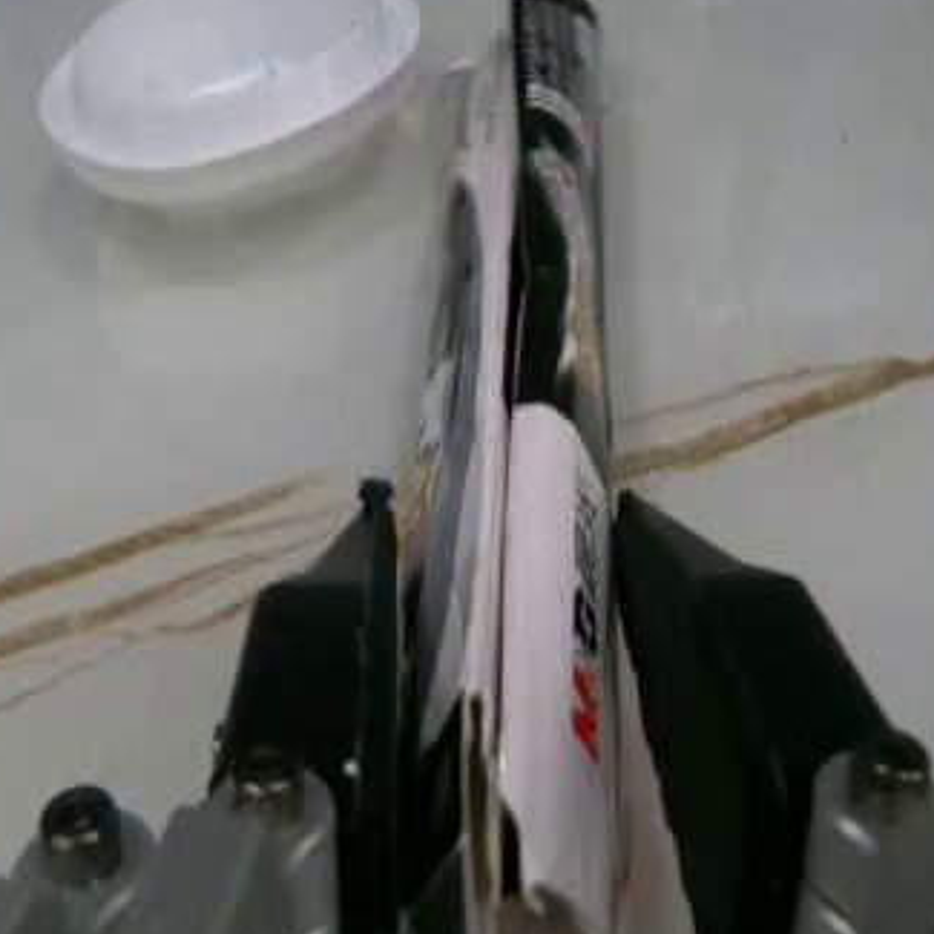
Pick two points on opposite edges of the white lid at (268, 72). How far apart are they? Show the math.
Actual size ≈ 8.7 cm
Edge pixels: (51, 137), (420, 27)
Apparent size = √((420 − 51)² + (137 − 27)²) = 385 px
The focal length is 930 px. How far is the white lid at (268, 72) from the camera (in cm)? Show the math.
Depth = focal length × actual size ÷ apparent size = 930 × 8.7 ÷ 385 = 21.0 cm
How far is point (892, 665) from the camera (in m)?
0.12
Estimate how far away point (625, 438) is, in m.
0.15
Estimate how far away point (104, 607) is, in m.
0.14
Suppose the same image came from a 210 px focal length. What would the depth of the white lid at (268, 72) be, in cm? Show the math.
Depth = focal length × actual size ÷ apparent size = 210 × 8.7 ÷ 385 = 4.7 cm
